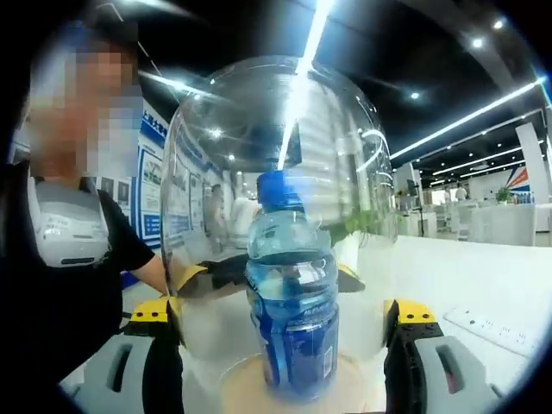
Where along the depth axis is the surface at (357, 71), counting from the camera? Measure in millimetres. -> 1829 mm
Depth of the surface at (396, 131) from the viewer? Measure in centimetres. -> 304.4 cm
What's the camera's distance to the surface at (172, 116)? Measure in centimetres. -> 221.8 cm
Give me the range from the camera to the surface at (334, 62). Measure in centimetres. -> 174.8 cm
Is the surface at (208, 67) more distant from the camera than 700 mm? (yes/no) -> yes
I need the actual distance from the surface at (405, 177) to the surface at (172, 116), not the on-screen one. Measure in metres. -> 5.003 m
